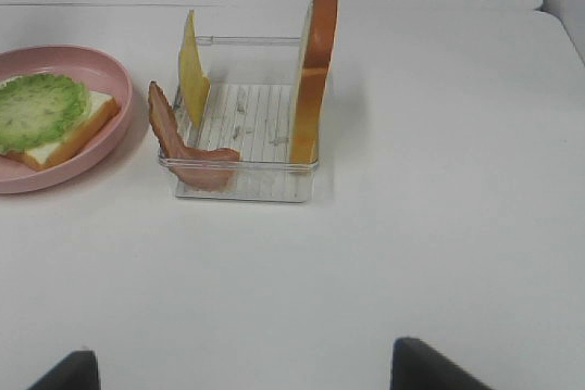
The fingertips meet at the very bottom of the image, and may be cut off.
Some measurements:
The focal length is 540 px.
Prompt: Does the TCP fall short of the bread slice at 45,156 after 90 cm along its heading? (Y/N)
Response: N.

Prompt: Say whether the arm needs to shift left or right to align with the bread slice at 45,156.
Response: Left.

